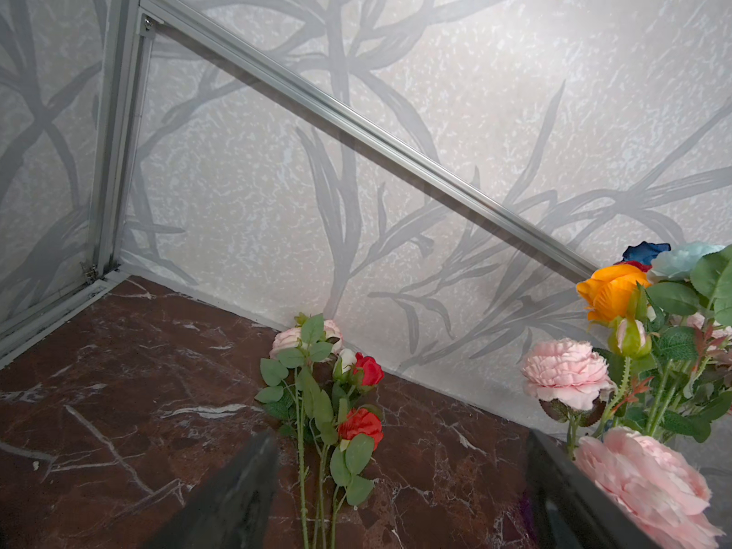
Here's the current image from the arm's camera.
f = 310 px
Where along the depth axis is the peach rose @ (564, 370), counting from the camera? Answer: 25.3 cm
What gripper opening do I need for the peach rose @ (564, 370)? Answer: 4.9 cm
